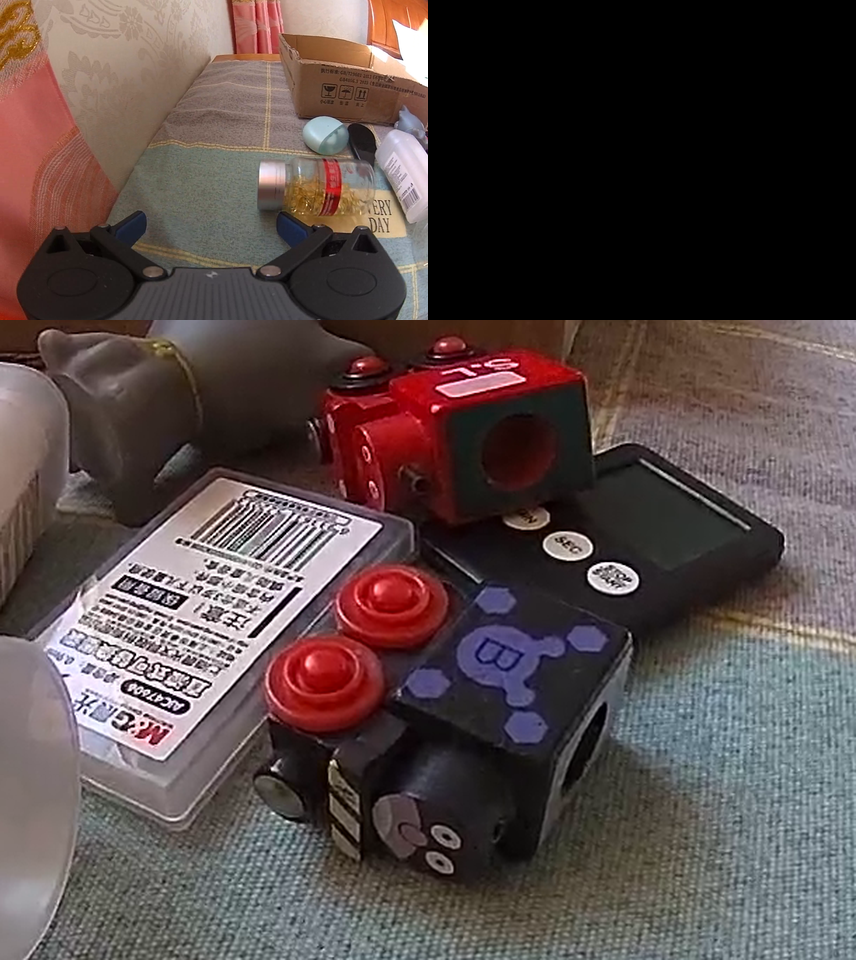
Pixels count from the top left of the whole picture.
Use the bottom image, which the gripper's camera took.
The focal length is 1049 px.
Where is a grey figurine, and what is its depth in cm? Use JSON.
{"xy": [190, 381], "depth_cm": 22.6}
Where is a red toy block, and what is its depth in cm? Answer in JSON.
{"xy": [463, 436], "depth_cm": 21.0}
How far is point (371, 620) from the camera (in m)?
0.176
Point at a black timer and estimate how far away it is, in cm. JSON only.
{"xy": [639, 541], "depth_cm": 22.2}
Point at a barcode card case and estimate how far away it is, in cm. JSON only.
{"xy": [232, 633], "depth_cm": 19.9}
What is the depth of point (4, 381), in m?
0.209
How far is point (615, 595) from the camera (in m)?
0.209
